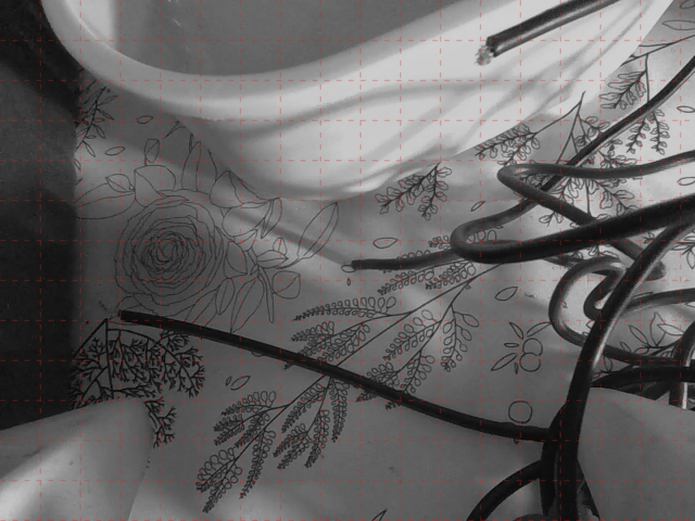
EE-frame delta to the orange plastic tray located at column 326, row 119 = 7 millimetres to the left, 61 millimetres up and 15 millimetres forward
